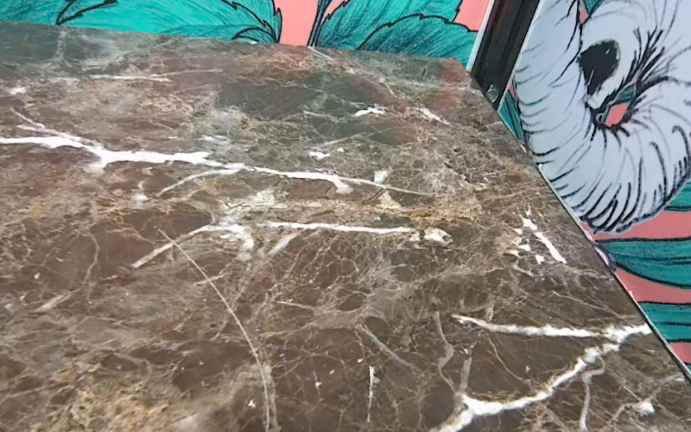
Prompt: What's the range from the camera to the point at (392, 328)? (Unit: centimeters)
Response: 21.7 centimeters

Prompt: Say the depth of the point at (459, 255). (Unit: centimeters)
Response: 26.0 centimeters

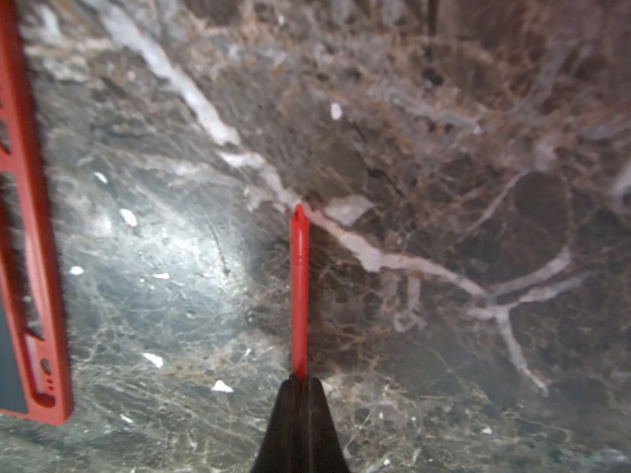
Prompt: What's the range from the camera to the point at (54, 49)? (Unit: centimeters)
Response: 6.1 centimeters

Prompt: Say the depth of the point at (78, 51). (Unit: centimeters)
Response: 6.1 centimeters

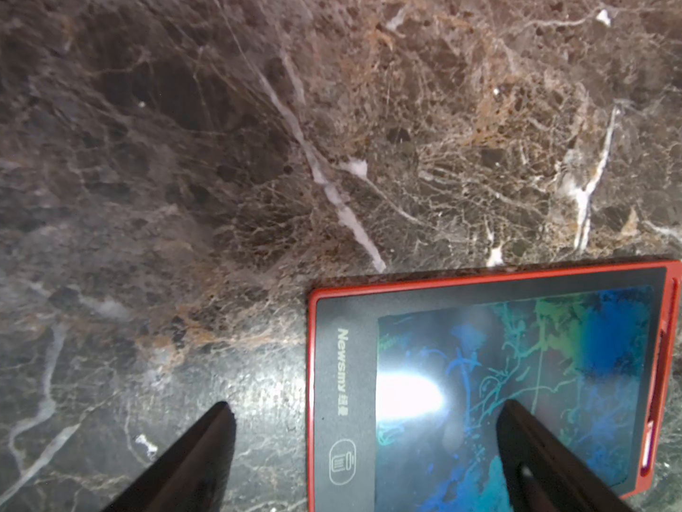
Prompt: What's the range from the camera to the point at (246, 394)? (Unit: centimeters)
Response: 13.1 centimeters

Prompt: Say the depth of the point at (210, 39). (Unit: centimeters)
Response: 10.6 centimeters

